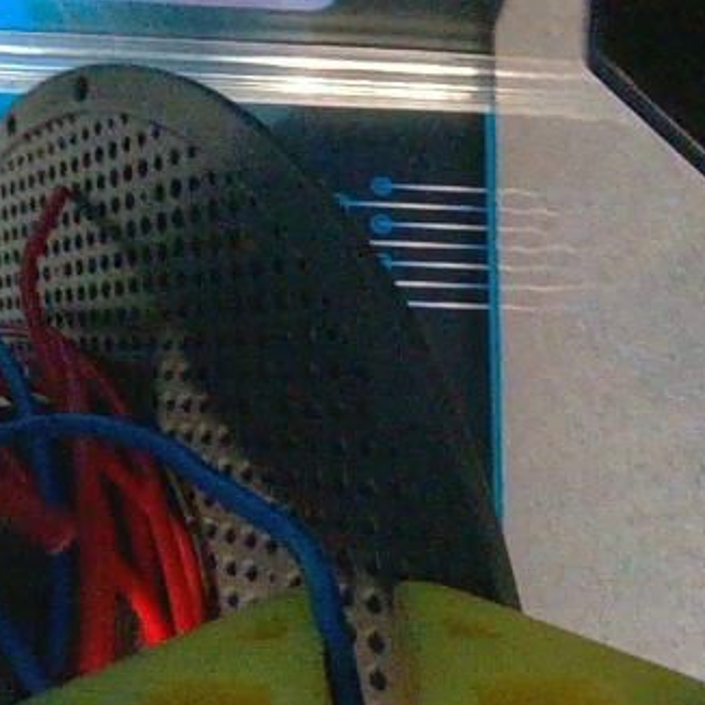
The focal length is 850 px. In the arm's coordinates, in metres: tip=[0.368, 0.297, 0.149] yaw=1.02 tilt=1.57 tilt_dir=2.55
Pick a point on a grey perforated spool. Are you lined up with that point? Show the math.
Grey perforated spool: pixel (206, 271)
Spot straight below the gripper: right of the image
Offset right in the image ≈ 0.024 m, after correcting for the viewing angle (in raw pixels, the point is left of the landing spot)
Offset up in the image ≈ 0.045 m
Image right, in the arm's axes = (cos(yaw), sin(yaw)) = (cos(1.02), sin(1.02)) = (0.523, 0.852)
Image up, in the arm's axes = (-sin(yaw), cos(yaw)) = (-0.852, 0.523)
Move = offset right · image right + offset up · image up = 0.024 · (0.523, 0.852) + 0.045 · (-0.852, 0.523) = (-0.026, 0.044) m
New position = tip + move = (0.368, 0.297) + (-0.026, 0.044) = (0.342, 0.341) m
Length of the move = √((-0.026)² + 0.044²) = 0.051 m
Lined up (within 0.02 m)? 0.051 ≥ 0.02, so no
